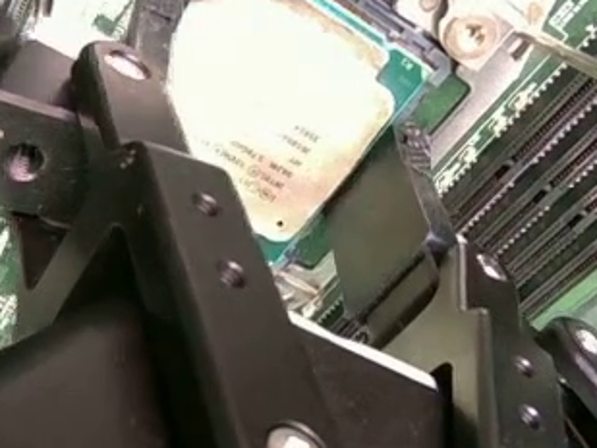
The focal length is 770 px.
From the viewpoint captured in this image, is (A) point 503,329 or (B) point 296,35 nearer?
(A) point 503,329

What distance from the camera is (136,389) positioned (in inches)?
2.92

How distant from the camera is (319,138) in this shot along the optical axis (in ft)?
0.478

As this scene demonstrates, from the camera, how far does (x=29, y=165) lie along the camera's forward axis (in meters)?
0.115

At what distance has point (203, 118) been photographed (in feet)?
0.471

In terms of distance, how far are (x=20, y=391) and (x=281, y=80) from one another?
3.42 inches

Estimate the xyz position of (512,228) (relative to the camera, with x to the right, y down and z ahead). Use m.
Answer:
(0.045, 0.001, 0.166)

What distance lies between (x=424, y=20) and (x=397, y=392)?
0.232 feet

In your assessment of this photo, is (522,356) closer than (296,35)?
Yes

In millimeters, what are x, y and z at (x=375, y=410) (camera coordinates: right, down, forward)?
(9, 23, 92)

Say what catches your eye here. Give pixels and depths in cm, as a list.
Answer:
- cpu (284, 68): 13.9 cm

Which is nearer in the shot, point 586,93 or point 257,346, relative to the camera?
point 257,346

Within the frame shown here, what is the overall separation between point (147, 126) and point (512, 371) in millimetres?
61

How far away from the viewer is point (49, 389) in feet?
0.224

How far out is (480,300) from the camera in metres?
0.118

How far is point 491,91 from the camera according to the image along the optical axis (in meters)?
0.149

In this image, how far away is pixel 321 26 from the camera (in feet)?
0.452
